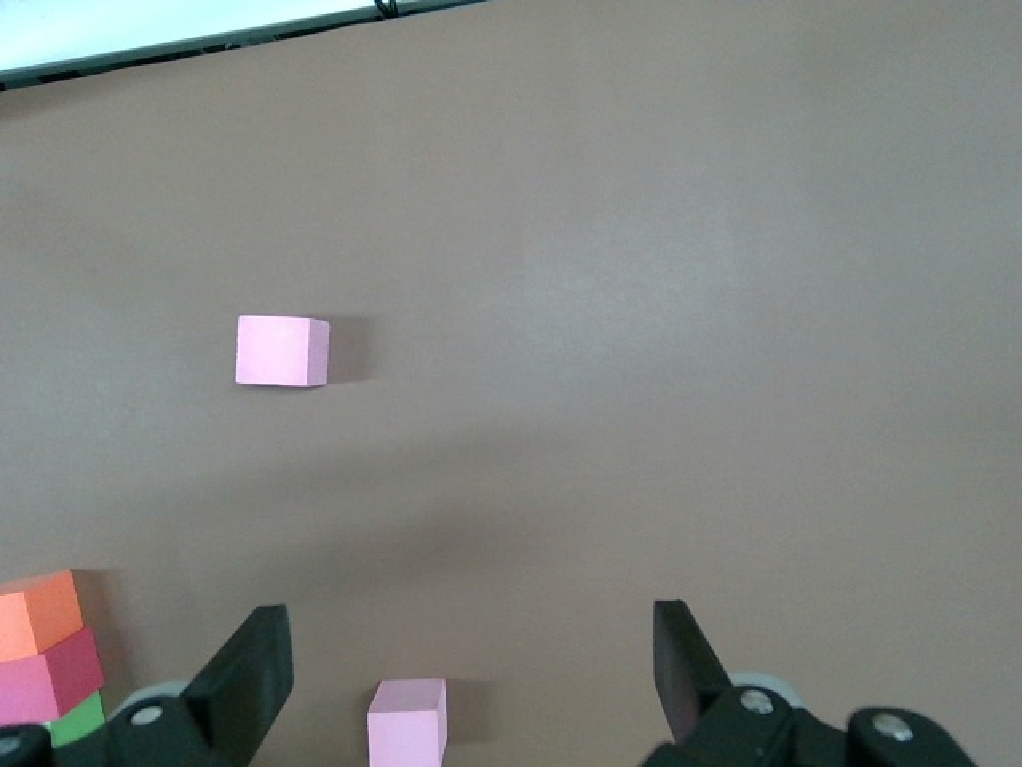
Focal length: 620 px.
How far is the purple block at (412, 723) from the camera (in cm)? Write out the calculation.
Actual size ≈ 7.0 cm
Edge pixels: (368, 723), (446, 723)
Apparent size = 446 - 368 = 78 px
Depth = focal length × actual size / apparent size = 620 × 7.0 / 78 = 55.6 cm
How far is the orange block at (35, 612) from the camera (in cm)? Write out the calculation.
Actual size ≈ 6.8 cm
Edge pixels: (29, 579), (43, 651)
Apparent size = √((43 - 29)² + (651 - 579)²) = 73 px
Depth = focal length × actual size / apparent size = 620 × 6.8 / 73 = 57.8 cm
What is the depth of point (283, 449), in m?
0.595
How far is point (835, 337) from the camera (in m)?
0.579
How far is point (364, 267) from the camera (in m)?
0.587
